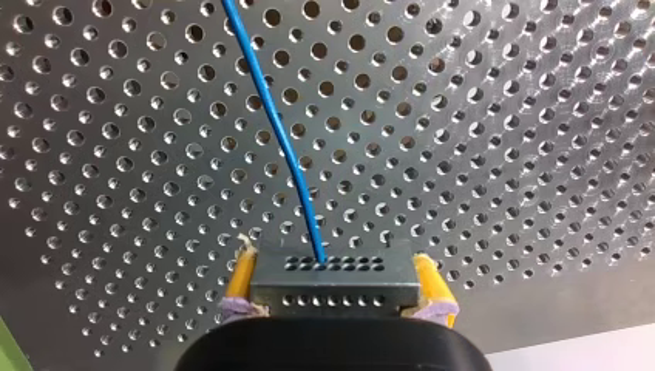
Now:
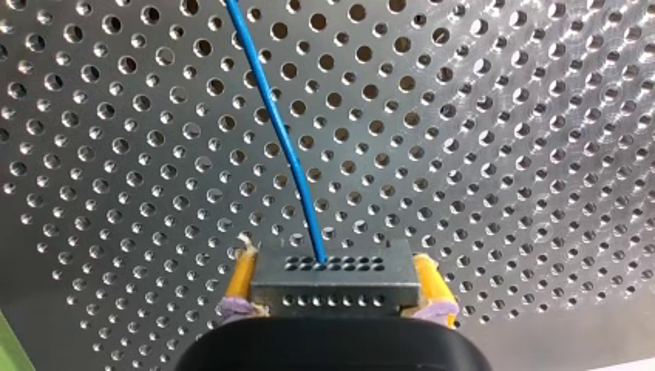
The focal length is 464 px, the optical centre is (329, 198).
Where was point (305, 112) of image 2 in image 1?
[297, 100]
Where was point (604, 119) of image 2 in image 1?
[592, 113]
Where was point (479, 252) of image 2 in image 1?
[466, 242]
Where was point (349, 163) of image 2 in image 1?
[341, 152]
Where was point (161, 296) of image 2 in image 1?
[151, 281]
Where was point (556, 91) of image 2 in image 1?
[546, 84]
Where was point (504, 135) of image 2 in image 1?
[494, 126]
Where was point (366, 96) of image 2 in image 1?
[359, 85]
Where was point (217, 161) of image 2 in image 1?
[208, 148]
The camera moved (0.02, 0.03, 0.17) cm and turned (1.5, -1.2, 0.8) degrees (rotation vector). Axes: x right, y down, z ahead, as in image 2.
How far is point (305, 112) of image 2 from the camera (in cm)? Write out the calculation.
Match in image 1: (297, 100)
Lens distortion: small
Without the rotation = (297, 100) rotated by (-1.5, 1.2, -0.8) degrees = (306, 113)
Parallax in x = 306 - 305 = 1 px, too small to triangulate
Depth by eye ≈ 24.0 cm
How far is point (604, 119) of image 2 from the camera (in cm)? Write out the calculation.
Match in image 1: (592, 113)
Lens distortion: small
Without the rotation = (592, 113) rotated by (-1.5, 1.2, -0.8) degrees = (603, 121)
Parallax in y = 121 - 119 = 2 px, too small to triangulate
Depth by eye ≈ 24.7 cm
